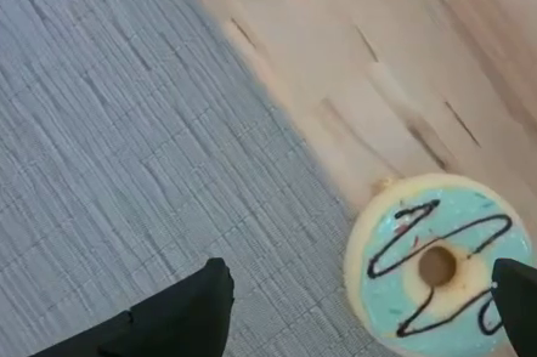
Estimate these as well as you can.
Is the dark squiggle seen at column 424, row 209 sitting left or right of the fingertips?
right
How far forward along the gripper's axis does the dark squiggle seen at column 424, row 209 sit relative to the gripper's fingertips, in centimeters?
approx. 5.9cm
